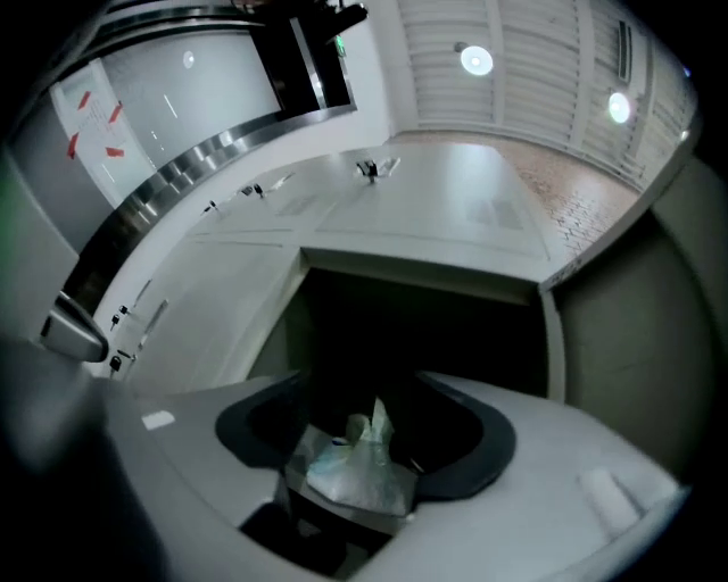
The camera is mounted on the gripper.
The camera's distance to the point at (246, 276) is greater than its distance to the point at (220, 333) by 4.2cm.
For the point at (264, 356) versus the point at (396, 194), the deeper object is the point at (396, 194).
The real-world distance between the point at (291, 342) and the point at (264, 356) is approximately 4.2cm.
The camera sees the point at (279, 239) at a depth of 21.2cm.
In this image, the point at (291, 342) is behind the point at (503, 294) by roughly 7.4cm.
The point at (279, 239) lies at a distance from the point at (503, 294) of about 26.0cm.
